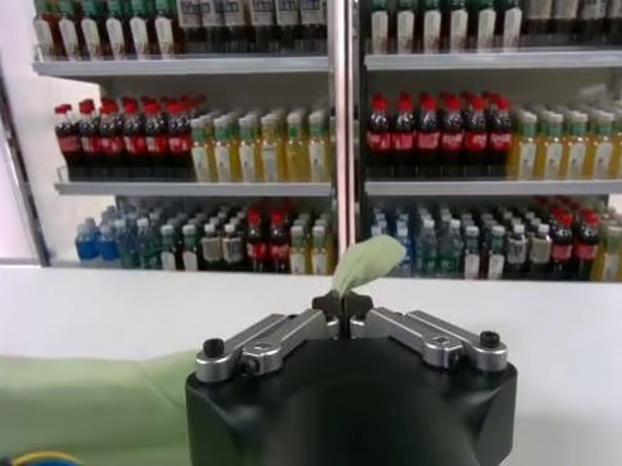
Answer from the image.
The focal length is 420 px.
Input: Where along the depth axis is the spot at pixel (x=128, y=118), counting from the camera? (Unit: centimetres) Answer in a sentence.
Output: The depth of the spot at pixel (x=128, y=118) is 135.2cm.
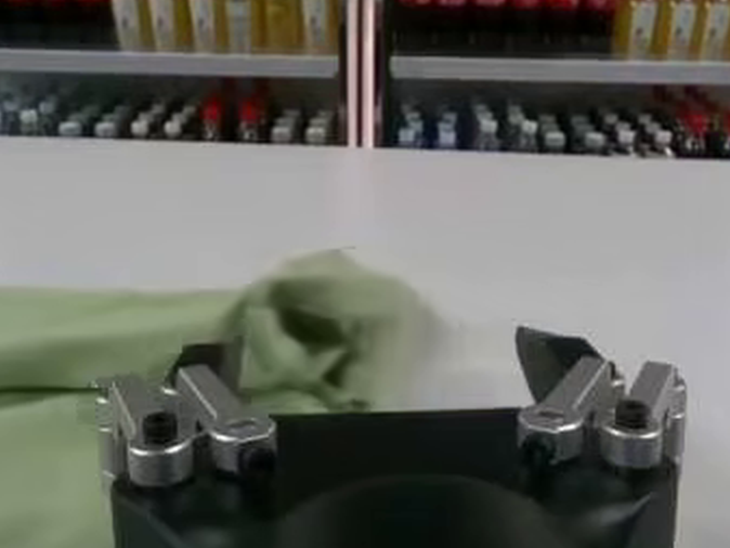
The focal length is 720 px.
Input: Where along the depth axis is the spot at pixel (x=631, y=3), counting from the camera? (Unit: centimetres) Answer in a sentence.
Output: The depth of the spot at pixel (x=631, y=3) is 129.6cm.
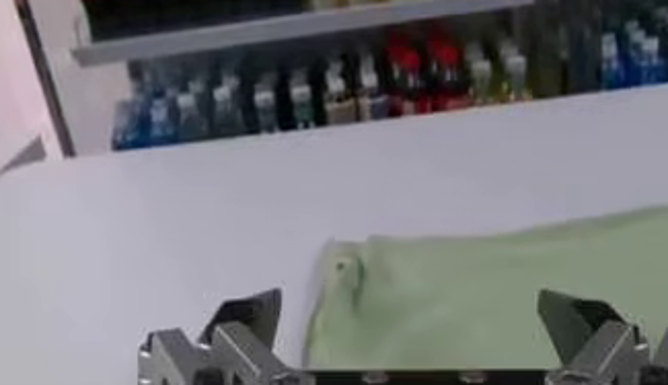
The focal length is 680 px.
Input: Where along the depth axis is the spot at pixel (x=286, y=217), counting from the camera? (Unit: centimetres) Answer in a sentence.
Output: The depth of the spot at pixel (x=286, y=217) is 40.5cm.
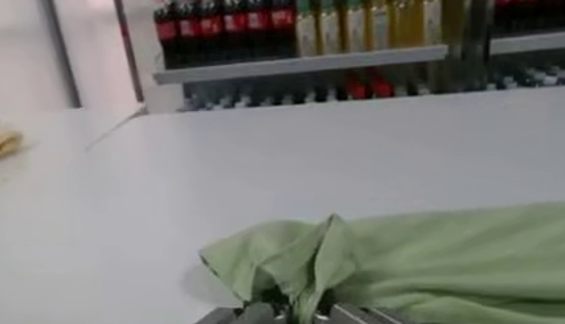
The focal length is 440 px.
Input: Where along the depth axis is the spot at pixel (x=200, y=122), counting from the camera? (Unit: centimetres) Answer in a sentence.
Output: The depth of the spot at pixel (x=200, y=122) is 50.1cm.
